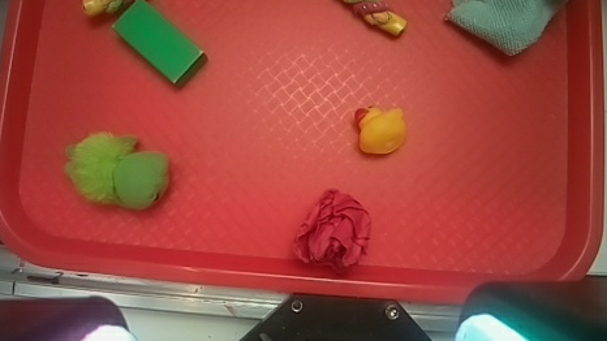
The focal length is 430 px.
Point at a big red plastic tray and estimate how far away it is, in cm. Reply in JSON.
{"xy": [304, 260], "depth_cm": 26.1}
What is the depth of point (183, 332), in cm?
28.4
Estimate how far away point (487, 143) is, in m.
0.29
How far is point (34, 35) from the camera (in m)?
0.30
